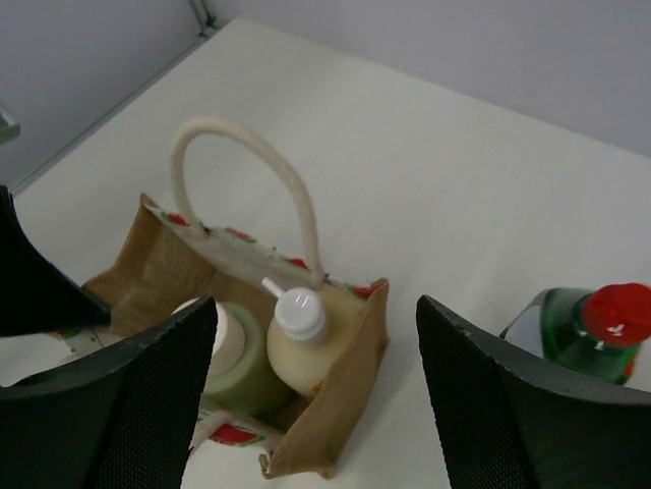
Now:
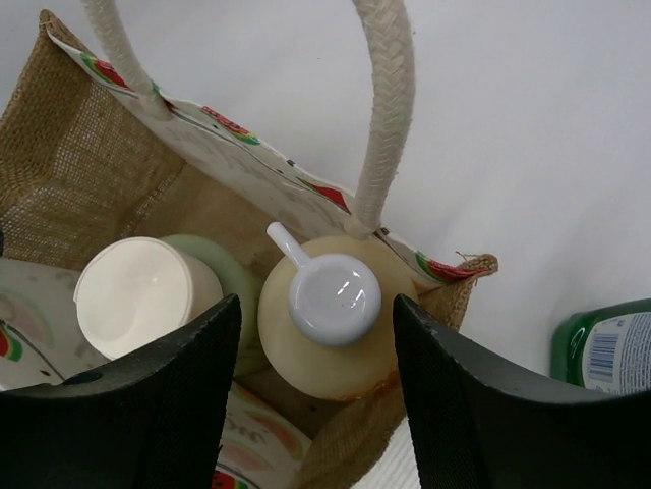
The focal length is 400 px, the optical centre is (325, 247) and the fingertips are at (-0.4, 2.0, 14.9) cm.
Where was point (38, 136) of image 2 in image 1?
[136, 258]
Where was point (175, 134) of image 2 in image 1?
[209, 250]
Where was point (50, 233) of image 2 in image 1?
[136, 318]
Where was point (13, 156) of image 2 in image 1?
[125, 270]
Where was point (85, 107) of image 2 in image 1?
[159, 240]
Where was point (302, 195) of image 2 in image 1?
[286, 271]
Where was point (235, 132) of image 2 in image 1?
[244, 238]
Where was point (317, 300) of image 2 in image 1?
[288, 311]
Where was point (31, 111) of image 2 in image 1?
[134, 245]
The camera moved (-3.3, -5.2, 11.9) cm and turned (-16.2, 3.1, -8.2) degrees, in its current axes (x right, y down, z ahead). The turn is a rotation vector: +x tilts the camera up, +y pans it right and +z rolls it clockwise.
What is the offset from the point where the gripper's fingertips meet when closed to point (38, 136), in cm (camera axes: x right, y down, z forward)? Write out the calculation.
Same point in image 1: (136, 258)
Lens distortion: small
Corrected for the turn = (136, 258) rotated by (16.2, -3.1, 8.2) degrees = (109, 110)
Parallax in x = 109 - 38 = 71 px
Pixels from centre = 109 - 325 = -216 px
Depth = (focal length · move right - pixels from centre · move ahead) / parallax = (400 · (-3.3) - (-216) · 11.9) / 71 = (-1320 - (-2570.4)) / 71 = 1250.4 / 71 = 17.6 cm
Right of the camera ≈ -12.8 cm
Down from the camera ≈ -5.0 cm
Offset = (right, down, depth) - fingertips = (-12.8, -5.0, 17.6) - (-0.4, 2.0, 14.9) = (-12.4, -7.0, 2.7) cm
Is that point where the fingertips would close? no
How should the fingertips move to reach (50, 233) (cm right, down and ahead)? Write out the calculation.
Same point in image 1: (136, 318)
Lens distortion: small
Corrected for the turn = (136, 318) rotated by (16.2, -3.1, 8.2) degrees = (109, 175)
Parallax in x = 109 - 50 = 59 px
Pixels from centre = 109 - 325 = -216 px
Depth = (focal length · move right - pixels from centre · move ahead) / parallax = (400 · (-3.3) - (-216) · 11.9) / 59 = (-1320 - (-2570.4)) / 59 = 1250.4 / 59 = 21.2 cm
Right of the camera ≈ -14.8 cm
Down from the camera ≈ -0.8 cm
Offset = (right, down, depth) - fingertips = (-14.8, -0.8, 21.2) - (-0.4, 2.0, 14.9) = (-14.4, -2.8, 6.3) cm
Is that point where the fingertips would close? no
